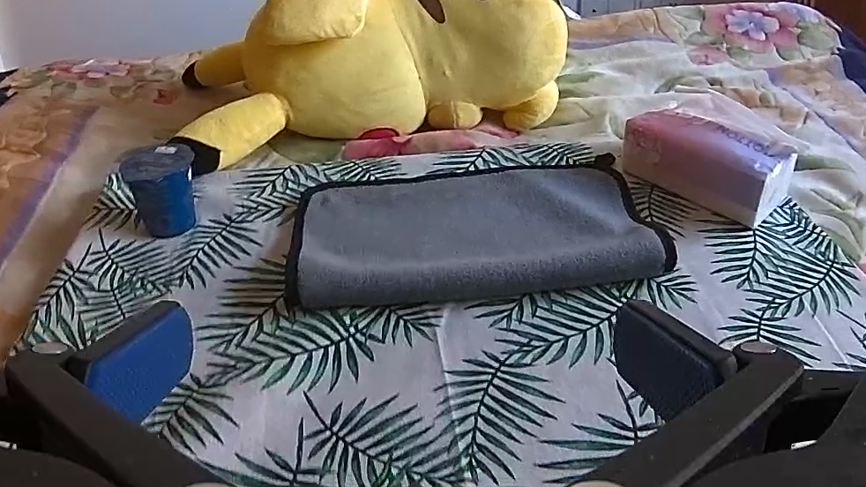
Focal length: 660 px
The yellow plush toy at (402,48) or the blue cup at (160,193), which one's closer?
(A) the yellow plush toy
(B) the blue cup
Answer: B
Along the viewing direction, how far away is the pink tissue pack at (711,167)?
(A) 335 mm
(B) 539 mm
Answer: B
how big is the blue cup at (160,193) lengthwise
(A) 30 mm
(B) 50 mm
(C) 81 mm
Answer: C
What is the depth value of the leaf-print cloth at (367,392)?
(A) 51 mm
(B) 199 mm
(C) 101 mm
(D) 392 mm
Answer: D
